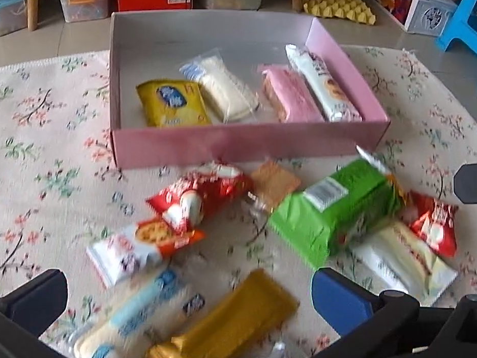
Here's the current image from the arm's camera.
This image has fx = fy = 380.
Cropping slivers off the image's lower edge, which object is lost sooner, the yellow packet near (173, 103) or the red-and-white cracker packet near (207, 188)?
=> the red-and-white cracker packet
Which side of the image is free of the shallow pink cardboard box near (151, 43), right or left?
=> right
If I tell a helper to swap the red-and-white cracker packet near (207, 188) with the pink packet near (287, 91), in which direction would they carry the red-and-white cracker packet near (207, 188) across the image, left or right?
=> right
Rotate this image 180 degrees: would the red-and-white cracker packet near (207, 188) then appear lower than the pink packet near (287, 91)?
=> no
